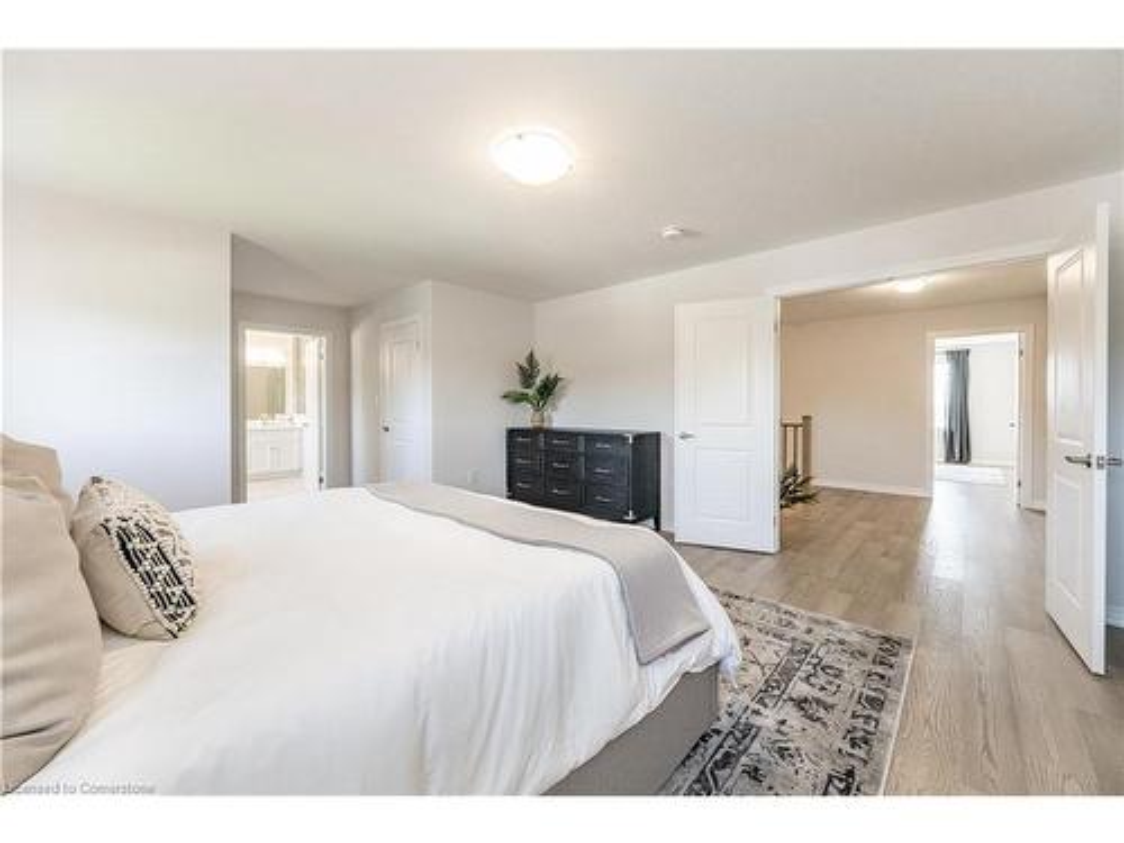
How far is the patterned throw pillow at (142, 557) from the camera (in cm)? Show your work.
Edges: (107, 478), (161, 640)
Physical size: about 35.1 cm
Size in pixels = sqrt((161 - 107)^2 + (640 - 478)^2) = 171 px
Focal length: about 480 px
Distance = focal length * physical size / size in pixels = 480 * 35.1 / 171 = 98.5 cm
